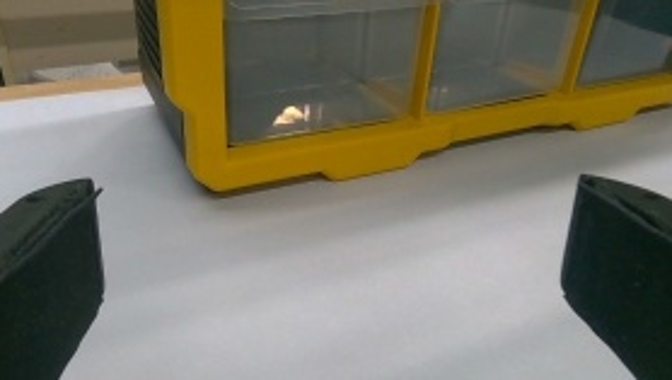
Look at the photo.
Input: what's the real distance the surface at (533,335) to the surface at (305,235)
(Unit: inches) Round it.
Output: 4 inches
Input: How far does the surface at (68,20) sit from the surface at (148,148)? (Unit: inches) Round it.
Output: 45 inches
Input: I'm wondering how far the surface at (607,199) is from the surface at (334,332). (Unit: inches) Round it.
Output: 5 inches
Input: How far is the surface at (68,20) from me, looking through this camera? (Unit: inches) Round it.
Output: 48 inches
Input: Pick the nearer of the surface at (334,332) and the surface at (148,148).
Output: the surface at (334,332)
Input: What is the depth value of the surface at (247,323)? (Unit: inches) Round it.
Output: 8 inches
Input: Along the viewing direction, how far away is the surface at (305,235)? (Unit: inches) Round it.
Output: 10 inches
